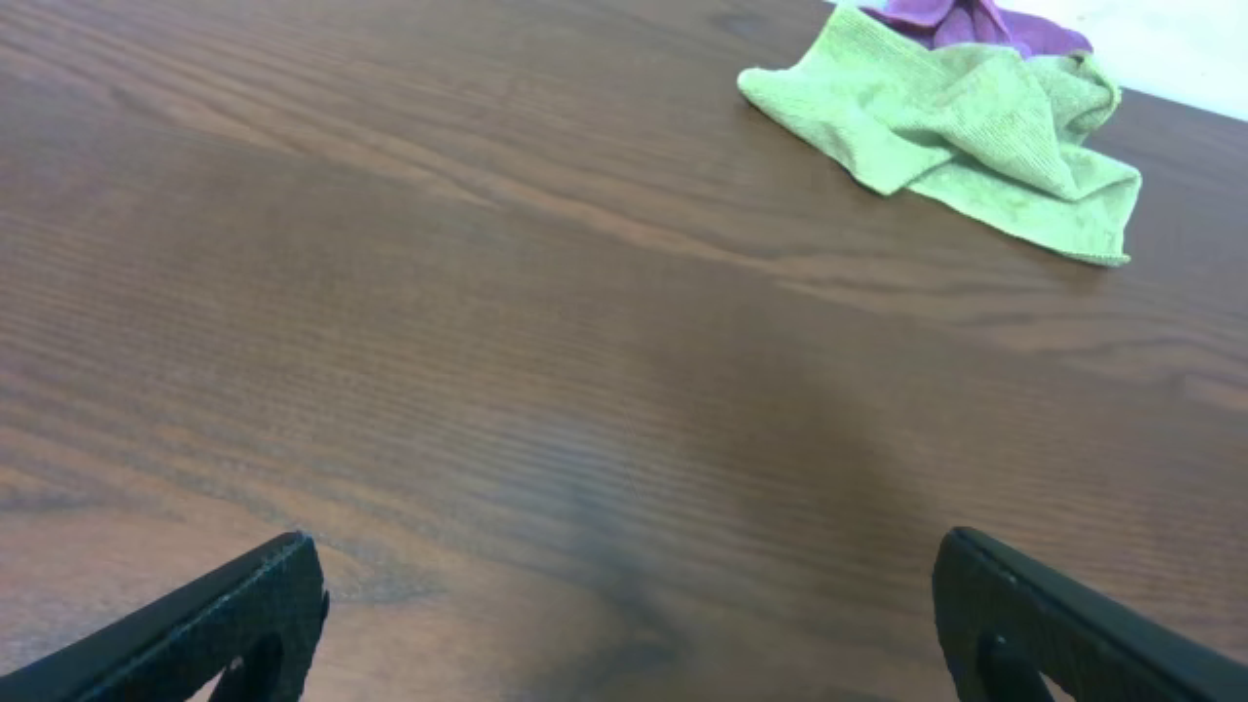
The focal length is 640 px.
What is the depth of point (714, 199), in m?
0.350
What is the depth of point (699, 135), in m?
0.383
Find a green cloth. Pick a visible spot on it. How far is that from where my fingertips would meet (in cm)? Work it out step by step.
Where the fingertips would meet: pixel (616, 580), depth ≈ 9.5 cm
Green cloth: pixel (956, 123), depth ≈ 37.4 cm
Forward = object depth − fingertip depth = 37.4 − 9.5 = 27.9 cm
Right of the fingertips ≈ 20.1 cm
Down from the fingertips ≈ -16.8 cm
Total distance = √(forward² + right² + down²) = √(27.9² + 20.1² + (-16.8)²) = 38.3 cm
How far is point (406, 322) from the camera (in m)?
0.267
